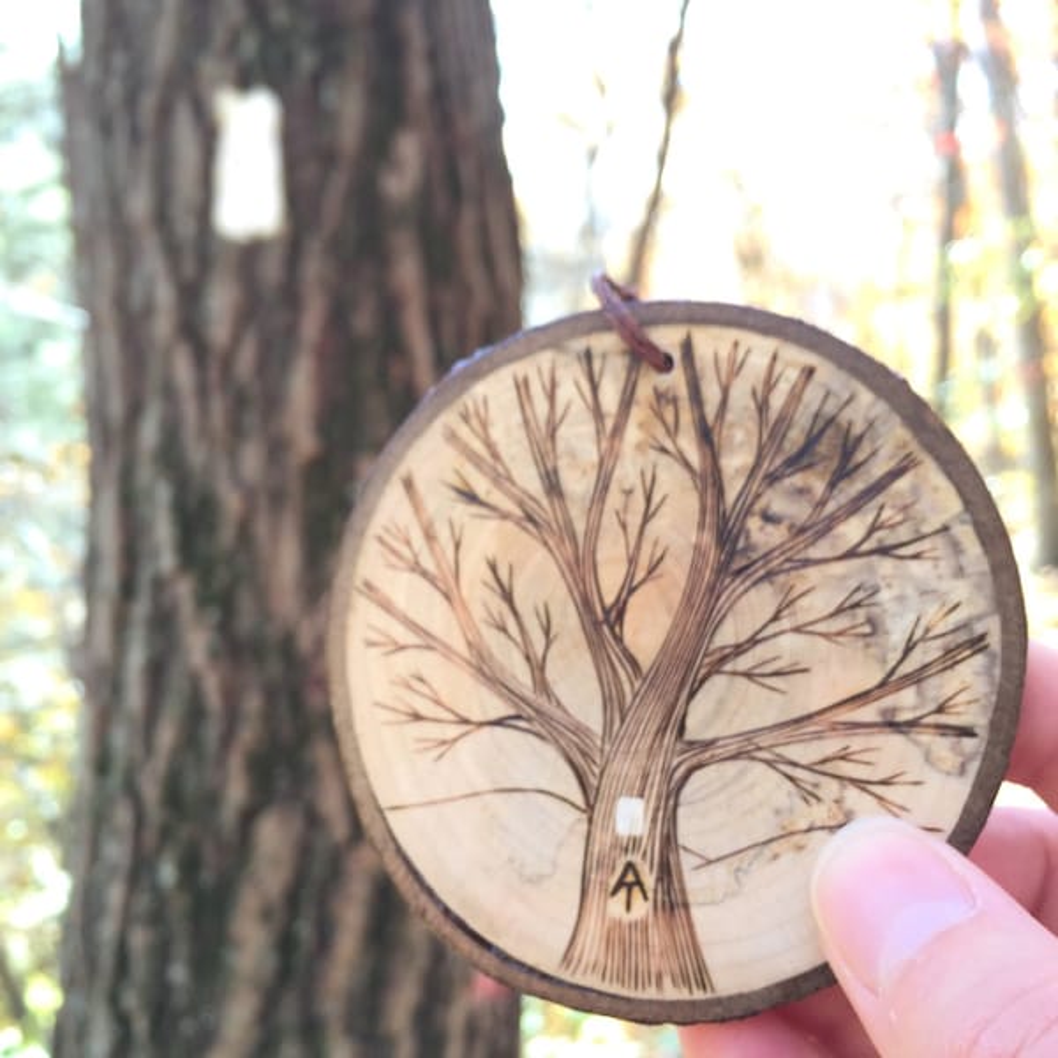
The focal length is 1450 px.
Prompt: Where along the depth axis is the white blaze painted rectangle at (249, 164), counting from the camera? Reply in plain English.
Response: The camera's distance to the white blaze painted rectangle at (249, 164) comes out to 149 centimeters.

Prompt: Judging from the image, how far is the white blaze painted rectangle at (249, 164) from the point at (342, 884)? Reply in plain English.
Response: Measured in 3D, the distance from the white blaze painted rectangle at (249, 164) to the point at (342, 884) is 74 centimeters.

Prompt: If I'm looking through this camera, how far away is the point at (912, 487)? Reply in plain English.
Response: The camera depth at the point at (912, 487) is 106 centimeters.

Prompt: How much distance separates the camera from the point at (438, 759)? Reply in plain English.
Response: The camera's distance to the point at (438, 759) comes out to 110 centimeters.

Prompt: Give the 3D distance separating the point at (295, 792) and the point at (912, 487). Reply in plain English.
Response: A straight line from the point at (295, 792) to the point at (912, 487) would be 73 centimeters long.

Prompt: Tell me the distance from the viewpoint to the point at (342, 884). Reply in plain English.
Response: From the lens, the point at (342, 884) is about 149 centimeters away.

